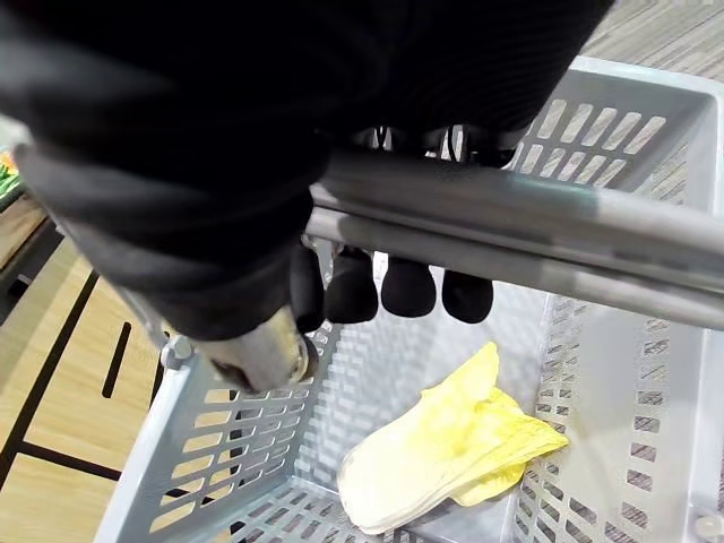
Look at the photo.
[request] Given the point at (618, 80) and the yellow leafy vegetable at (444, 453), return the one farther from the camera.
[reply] the yellow leafy vegetable at (444, 453)
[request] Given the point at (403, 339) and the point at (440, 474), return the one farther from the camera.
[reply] the point at (403, 339)
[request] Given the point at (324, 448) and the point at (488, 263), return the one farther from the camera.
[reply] the point at (324, 448)
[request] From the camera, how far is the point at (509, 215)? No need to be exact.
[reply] 8 centimeters
